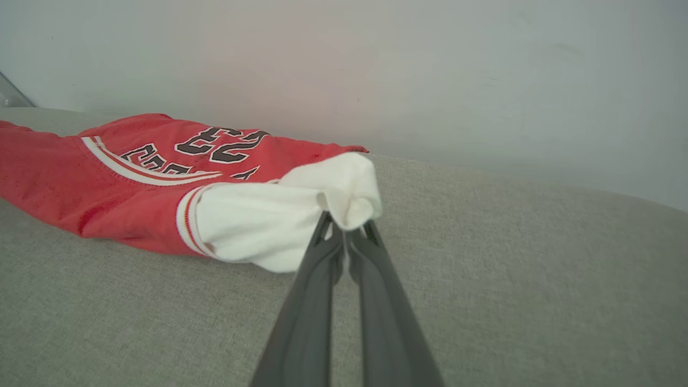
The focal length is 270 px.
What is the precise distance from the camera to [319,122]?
449 mm

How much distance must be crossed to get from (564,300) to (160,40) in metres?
0.594

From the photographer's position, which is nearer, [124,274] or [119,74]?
[124,274]

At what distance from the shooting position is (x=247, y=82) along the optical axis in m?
0.432

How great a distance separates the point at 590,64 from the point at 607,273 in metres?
0.270

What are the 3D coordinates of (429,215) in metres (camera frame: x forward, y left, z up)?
(0.213, -0.071, -0.020)

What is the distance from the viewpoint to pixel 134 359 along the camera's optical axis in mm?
148

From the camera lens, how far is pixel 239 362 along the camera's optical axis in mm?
148

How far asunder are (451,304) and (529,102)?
32.6cm

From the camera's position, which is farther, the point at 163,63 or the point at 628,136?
the point at 163,63

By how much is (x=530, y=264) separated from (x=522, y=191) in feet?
0.248

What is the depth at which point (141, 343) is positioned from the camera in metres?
0.153

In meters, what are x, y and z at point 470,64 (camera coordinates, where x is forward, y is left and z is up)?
(0.337, -0.168, 0.167)

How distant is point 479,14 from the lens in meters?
0.293

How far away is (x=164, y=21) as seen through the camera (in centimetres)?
38.0

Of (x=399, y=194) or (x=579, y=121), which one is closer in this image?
(x=399, y=194)

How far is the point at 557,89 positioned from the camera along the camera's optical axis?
33.0cm

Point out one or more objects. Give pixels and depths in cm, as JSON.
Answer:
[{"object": "pale wall", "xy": [430, 70], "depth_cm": 35.5}]
